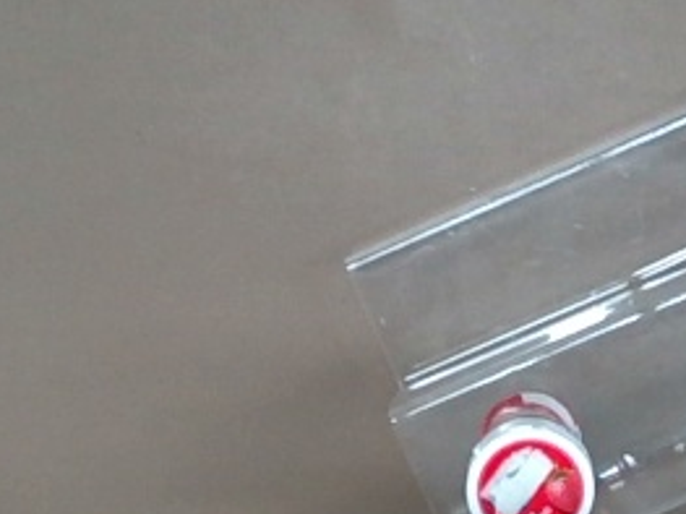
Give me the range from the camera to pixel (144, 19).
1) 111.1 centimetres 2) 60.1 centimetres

2

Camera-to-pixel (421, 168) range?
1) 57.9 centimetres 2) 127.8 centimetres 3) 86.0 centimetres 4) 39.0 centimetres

1

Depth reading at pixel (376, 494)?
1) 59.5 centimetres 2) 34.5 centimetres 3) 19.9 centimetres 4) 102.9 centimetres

1

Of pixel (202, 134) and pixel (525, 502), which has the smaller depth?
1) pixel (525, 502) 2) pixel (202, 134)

1

